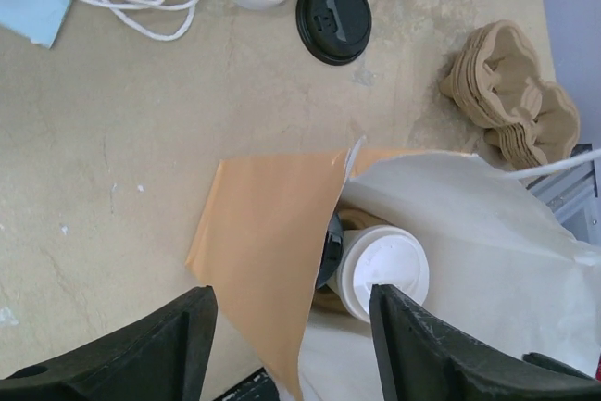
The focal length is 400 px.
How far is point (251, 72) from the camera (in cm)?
39.7
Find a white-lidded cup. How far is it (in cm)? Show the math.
Pixel: (383, 256)
Opposite edges: (328, 286), (424, 253)
Apparent size = √((424 - 328)² + (286 - 253)²) = 102 px
Actual size ≈ 9.1 cm
Depth = focal length × actual size / apparent size = 400 × 9.1 / 102 = 35.7 cm
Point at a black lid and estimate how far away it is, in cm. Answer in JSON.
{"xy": [332, 20], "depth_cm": 41.5}
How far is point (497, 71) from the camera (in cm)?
50.3
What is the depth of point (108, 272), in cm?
36.0
